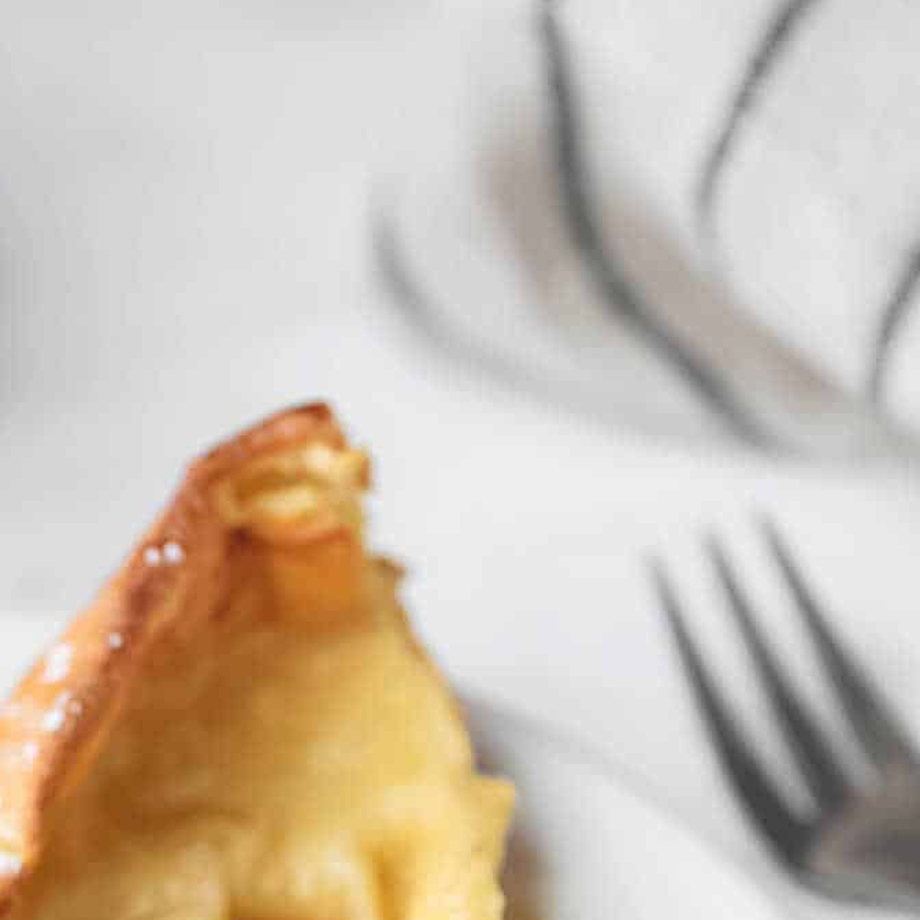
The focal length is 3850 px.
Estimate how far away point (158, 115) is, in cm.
56.8
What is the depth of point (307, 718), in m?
0.422
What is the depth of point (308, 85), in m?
0.570
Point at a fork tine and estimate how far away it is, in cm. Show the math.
Pixel: (733, 738)
Endpoints: (650, 563), (794, 864)
Span in pixels = sqrt((794 - 650)^2 + (864 - 563)^2) = 334 px
True span: about 3.8 cm
Distance from the camera = focal length * true span / span in pixels = 3850 * 3.8 / 334 = 43.8 cm
